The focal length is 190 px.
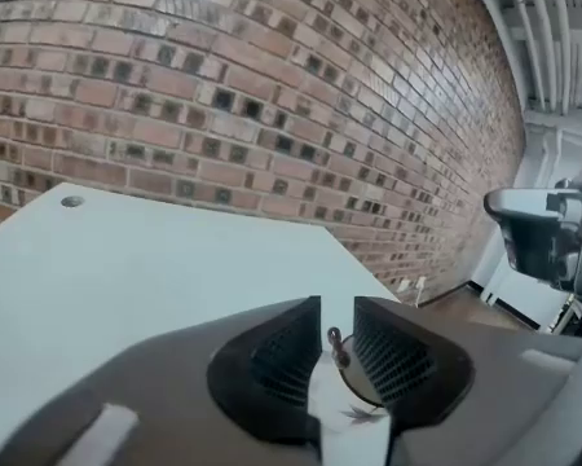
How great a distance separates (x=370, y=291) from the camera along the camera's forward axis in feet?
1.337

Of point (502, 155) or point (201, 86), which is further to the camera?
point (502, 155)

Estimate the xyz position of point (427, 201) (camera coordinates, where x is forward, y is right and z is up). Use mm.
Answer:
(872, 725, 156)

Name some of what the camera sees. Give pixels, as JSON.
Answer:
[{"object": "cup", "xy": [373, 381]}]

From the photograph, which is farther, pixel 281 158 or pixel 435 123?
pixel 435 123

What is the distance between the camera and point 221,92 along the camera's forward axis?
39.6cm

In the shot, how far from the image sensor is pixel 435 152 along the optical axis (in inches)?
28.47

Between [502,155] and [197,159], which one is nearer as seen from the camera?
[197,159]

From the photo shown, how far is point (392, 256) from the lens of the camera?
966mm

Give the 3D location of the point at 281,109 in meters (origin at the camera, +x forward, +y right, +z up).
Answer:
(0.458, -0.037, 0.323)

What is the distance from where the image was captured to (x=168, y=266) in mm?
316

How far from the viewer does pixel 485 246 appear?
193.0 centimetres

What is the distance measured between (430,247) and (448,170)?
54.7cm

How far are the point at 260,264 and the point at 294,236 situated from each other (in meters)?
0.181

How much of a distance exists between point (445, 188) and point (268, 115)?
1.055 metres

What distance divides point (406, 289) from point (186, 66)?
1605mm

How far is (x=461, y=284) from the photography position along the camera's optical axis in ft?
6.587

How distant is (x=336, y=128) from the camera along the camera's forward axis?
1.745 ft
